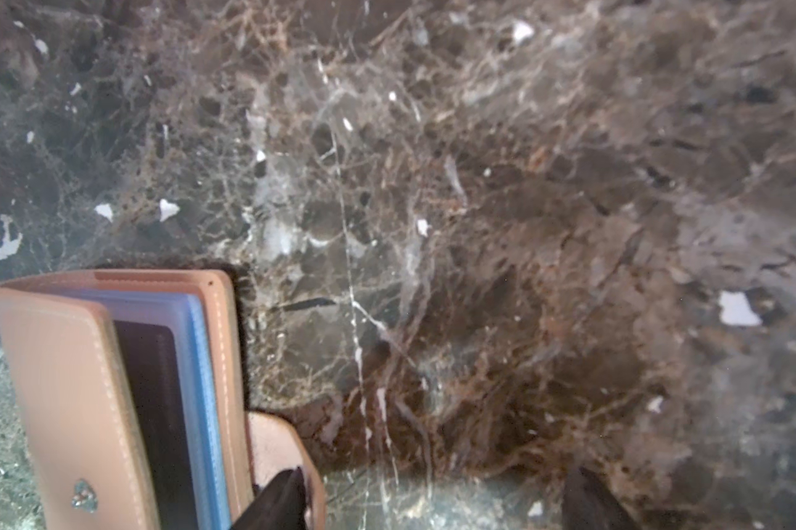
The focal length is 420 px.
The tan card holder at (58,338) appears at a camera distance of 0.107 m.
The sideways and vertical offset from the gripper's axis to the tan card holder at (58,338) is 0.096 m to the left and 0.022 m up.
